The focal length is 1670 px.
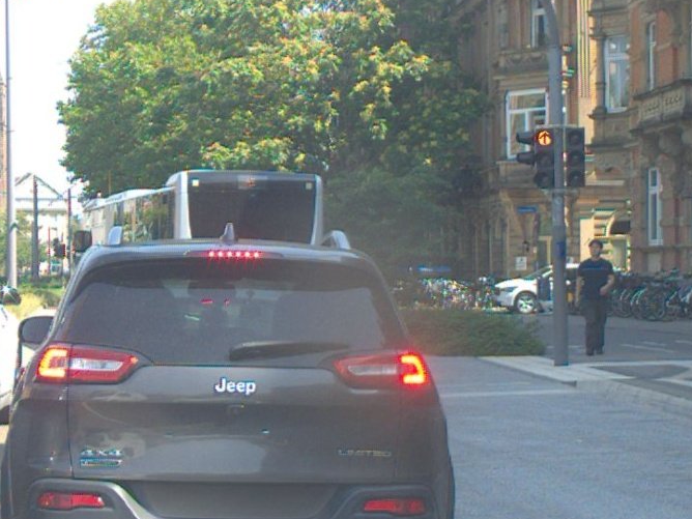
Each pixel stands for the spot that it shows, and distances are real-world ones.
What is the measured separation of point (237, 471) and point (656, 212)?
40889mm

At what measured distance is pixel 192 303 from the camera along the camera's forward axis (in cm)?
628

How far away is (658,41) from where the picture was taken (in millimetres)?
45408

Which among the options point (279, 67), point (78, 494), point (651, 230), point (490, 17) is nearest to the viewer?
point (78, 494)

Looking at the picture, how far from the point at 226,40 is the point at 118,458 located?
5874cm

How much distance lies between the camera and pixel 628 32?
48.2m

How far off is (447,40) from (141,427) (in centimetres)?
6446

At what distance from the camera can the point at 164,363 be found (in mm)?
6173

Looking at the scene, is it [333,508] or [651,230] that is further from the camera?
[651,230]

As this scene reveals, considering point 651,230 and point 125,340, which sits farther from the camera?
point 651,230

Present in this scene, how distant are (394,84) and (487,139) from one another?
14.4ft

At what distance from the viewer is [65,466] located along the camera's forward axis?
6.16m

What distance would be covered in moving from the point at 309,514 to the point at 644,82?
41.6 meters

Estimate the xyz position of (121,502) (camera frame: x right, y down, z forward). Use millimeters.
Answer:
(-808, 834, 5967)

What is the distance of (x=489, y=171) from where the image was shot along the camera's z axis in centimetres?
6688

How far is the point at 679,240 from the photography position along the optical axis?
44.2 m

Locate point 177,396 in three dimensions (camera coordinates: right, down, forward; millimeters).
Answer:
(-620, 479, 6123)

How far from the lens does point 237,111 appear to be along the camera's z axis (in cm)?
6790

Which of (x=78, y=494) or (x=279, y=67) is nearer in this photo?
(x=78, y=494)

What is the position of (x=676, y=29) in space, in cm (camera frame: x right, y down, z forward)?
(836, -557, 4364)

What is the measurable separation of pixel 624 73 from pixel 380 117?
21248 millimetres

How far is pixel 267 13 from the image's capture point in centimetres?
6321

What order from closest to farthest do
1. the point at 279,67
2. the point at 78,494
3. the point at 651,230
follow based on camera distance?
the point at 78,494, the point at 651,230, the point at 279,67
